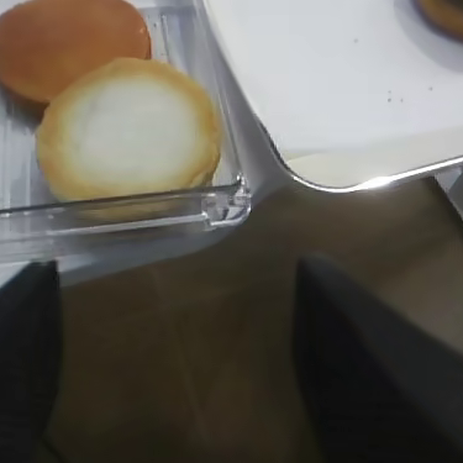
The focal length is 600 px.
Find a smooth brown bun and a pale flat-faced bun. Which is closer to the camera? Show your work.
Smooth brown bun: at (68, 40), depth ≈ 35.4 cm
Pale flat-faced bun: at (129, 129), depth ≈ 30.3 cm
Compare the depths: 30.3 < 35.4
Closer to the camera: pale flat-faced bun
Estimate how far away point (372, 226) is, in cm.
125.4
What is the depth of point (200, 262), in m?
1.210
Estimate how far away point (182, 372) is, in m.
1.096
